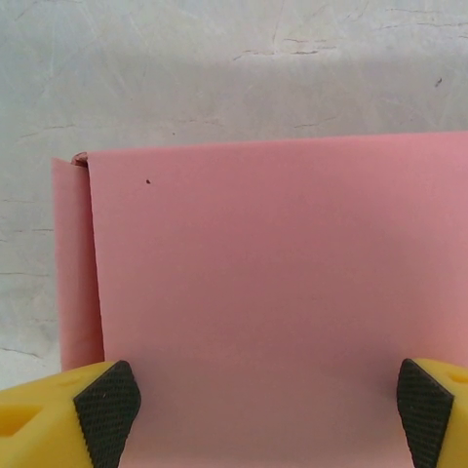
[request] How big is the gap between the gripper tips and the pink sheet at x=275, y=273? A rough figure will do.
[reply] 1 inch
